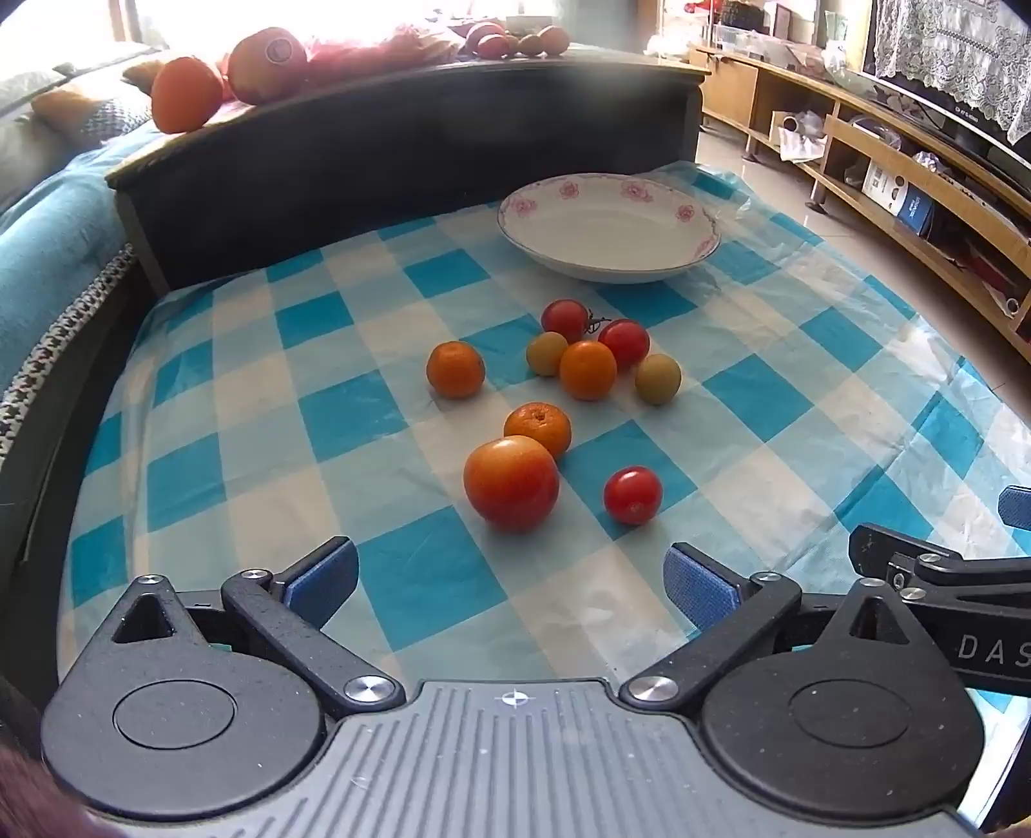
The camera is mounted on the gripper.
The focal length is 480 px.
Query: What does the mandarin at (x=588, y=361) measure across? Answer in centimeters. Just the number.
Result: 3.0
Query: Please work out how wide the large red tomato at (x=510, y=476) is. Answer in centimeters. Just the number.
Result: 3.8
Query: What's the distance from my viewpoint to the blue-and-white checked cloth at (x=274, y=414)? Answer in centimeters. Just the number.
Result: 26.0
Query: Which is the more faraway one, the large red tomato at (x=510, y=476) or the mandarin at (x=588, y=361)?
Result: mandarin
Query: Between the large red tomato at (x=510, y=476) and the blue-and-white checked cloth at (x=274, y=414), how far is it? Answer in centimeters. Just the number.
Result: 15.9
